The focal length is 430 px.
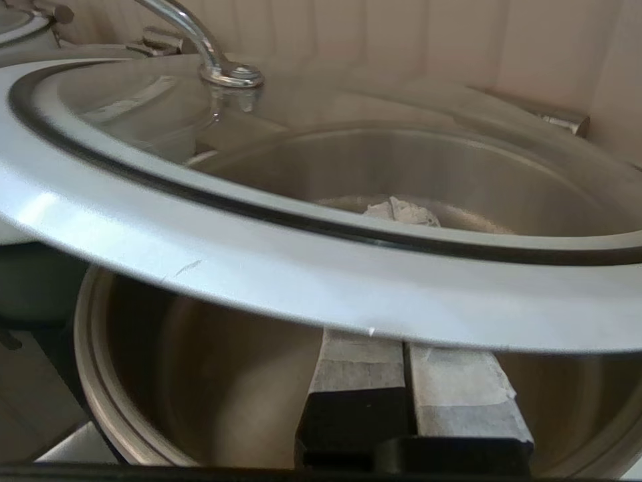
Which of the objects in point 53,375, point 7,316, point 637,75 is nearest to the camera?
point 637,75

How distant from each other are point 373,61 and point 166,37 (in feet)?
1.079

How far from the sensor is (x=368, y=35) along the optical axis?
0.435 meters

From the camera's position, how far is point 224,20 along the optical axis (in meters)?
0.604

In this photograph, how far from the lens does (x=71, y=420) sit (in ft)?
1.004

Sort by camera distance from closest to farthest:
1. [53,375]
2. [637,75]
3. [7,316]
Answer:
[637,75] < [53,375] < [7,316]

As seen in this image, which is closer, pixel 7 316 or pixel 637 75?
pixel 637 75

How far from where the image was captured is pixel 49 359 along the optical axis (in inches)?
13.94

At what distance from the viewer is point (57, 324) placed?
384 millimetres

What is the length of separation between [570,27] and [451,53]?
10.4cm

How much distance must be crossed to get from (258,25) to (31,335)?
1.413ft

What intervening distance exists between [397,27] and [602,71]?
0.191m

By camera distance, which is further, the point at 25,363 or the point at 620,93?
the point at 25,363

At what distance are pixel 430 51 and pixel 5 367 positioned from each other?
0.444 meters

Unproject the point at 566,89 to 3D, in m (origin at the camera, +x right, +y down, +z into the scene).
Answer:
(0.192, -0.118, 0.317)

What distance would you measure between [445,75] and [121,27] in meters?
0.722

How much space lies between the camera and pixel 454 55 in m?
0.376

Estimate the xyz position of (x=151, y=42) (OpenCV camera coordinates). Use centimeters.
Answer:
(-23.8, -28.0, 62.3)

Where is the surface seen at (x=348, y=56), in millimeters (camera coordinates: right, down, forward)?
(31, -202, 469)

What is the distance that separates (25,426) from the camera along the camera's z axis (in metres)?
0.306

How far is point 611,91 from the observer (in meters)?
0.294

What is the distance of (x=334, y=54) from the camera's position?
1.593ft
